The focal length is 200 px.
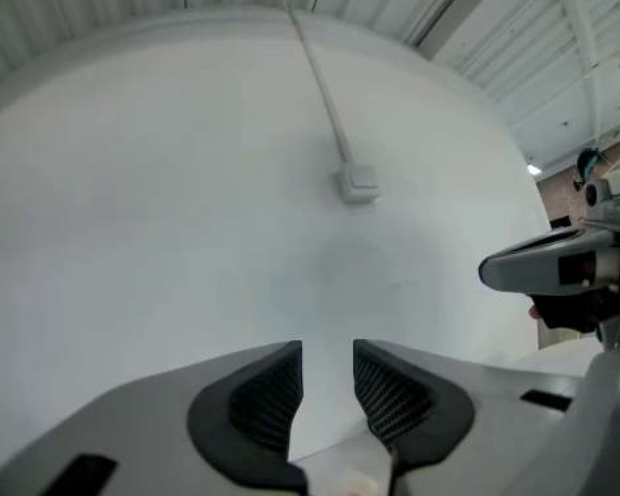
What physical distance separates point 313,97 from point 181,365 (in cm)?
73.7

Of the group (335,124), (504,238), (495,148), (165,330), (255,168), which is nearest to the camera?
(165,330)

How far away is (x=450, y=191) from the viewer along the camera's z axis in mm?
577

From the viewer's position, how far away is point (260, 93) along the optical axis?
46.5 centimetres

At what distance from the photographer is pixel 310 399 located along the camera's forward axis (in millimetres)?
338

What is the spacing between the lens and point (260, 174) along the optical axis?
415 mm

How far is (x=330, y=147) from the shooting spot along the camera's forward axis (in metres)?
0.48

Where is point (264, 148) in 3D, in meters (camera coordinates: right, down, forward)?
(-0.108, -0.232, 0.431)

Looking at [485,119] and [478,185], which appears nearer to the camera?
[478,185]

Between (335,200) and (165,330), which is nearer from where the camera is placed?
(165,330)

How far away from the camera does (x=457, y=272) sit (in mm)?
505

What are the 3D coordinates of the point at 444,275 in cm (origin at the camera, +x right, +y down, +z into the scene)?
(38.0, 8.0, 48.9)

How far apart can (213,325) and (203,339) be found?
0.109ft

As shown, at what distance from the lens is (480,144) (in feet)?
2.49

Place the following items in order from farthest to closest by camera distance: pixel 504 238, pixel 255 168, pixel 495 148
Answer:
pixel 495 148 → pixel 504 238 → pixel 255 168

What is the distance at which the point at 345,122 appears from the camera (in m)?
0.52

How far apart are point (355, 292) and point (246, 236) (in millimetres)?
253

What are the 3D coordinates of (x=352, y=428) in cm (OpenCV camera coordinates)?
(8.6, 39.7, 33.7)

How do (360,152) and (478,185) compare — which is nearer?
(360,152)

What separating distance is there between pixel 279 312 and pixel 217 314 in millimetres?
113

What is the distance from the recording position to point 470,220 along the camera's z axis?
1.889 feet

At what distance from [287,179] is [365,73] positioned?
635mm

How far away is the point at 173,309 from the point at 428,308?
574mm
